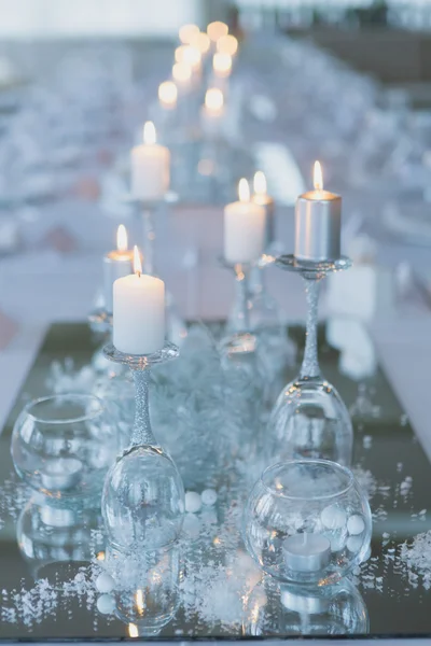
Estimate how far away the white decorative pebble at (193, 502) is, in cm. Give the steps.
Edge pixels: (193, 491), (193, 513)
True span ~ 2.1 cm
Apparent span = 513 - 491 = 22 px
Focal length ~ 1540 px
Depth = focal length * true span / apparent span = 1540 * 2.1 / 22 = 147.0 cm
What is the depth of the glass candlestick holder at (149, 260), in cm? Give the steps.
Edge pixels: (145, 201), (173, 344)
True span ~ 17.6 cm
Apparent span = sqrt((173 - 145)**2 + (344 - 201)**2) = 146 px
Depth = focal length * true span / apparent span = 1540 * 17.6 / 146 = 185.6 cm
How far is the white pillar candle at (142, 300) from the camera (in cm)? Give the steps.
Edge pixels: (136, 245), (135, 355)
True span ~ 9.4 cm
Apparent span = sqrt((136 - 135)**2 + (355 - 245)**2) = 110 px
Depth = focal length * true span / apparent span = 1540 * 9.4 / 110 = 131.6 cm
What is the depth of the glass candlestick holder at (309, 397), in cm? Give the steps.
Edge pixels: (312, 262), (312, 458)
True span ~ 19.3 cm
Apparent span = 458 - 262 = 196 px
Depth = focal length * true span / apparent span = 1540 * 19.3 / 196 = 151.6 cm
